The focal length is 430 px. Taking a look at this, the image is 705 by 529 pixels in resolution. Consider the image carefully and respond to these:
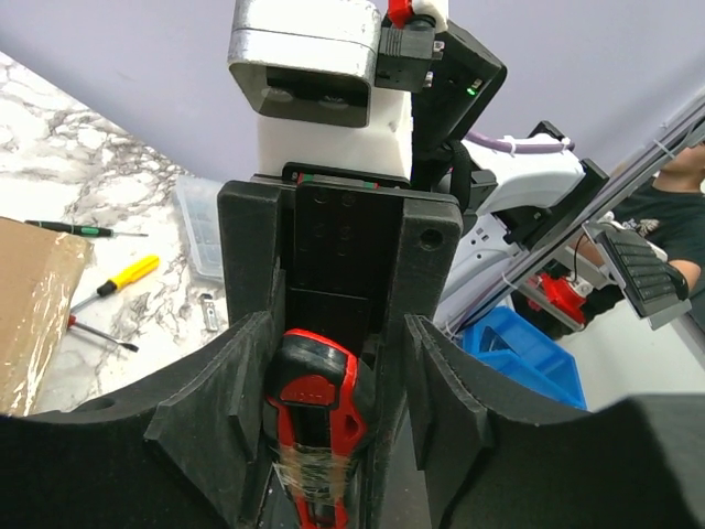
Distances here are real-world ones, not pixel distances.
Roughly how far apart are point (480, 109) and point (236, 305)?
176 mm

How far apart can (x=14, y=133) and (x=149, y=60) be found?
0.236 meters

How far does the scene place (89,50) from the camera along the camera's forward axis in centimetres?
71.7

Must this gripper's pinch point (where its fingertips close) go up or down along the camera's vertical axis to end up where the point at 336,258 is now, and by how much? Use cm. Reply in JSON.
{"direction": "up", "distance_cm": 2.3}

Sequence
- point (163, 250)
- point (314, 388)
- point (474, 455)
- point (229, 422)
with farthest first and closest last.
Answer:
point (163, 250) > point (314, 388) > point (229, 422) > point (474, 455)

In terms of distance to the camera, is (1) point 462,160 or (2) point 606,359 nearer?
(1) point 462,160

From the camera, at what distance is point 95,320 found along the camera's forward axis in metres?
0.499

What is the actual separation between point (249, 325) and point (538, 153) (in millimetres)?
360

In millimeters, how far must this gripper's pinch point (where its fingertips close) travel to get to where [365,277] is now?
31

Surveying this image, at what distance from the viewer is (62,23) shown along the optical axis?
0.700 meters

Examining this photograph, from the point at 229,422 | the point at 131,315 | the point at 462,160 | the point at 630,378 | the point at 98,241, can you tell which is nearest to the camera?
the point at 229,422

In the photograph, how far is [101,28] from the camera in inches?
27.41

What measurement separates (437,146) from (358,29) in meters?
0.115

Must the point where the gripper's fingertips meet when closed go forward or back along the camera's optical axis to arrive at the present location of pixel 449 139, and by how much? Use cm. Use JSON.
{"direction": "forward", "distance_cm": 10.1}

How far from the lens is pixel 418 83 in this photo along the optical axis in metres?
0.138

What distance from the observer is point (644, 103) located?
2.169 feet

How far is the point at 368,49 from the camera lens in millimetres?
118

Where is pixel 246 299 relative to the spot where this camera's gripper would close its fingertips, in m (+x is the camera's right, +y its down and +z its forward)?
(-0.034, -0.008, 0.010)

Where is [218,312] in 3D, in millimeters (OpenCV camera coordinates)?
(-195, 60, 612)

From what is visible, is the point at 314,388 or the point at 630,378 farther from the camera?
the point at 630,378

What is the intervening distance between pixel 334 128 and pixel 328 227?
36mm

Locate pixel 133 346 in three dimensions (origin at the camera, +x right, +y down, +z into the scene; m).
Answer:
(-0.260, 0.090, 0.502)

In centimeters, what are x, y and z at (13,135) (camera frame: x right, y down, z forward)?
(-48.6, -19.1, 60.6)

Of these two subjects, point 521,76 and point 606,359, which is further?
point 606,359

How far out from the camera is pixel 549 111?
0.686 metres

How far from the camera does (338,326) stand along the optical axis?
0.183 metres

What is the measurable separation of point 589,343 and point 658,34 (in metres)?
2.263
